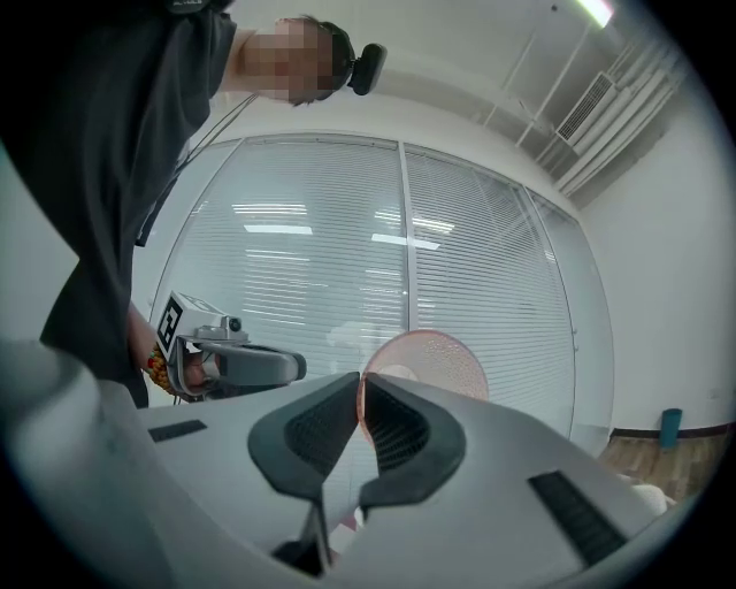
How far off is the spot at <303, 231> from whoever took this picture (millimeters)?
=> 655
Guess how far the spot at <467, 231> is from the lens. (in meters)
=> 0.744
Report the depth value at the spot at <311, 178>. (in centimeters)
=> 75.6
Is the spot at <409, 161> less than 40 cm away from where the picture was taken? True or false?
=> False
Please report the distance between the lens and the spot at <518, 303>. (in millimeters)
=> 661
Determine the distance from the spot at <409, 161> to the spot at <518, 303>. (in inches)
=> 37.8
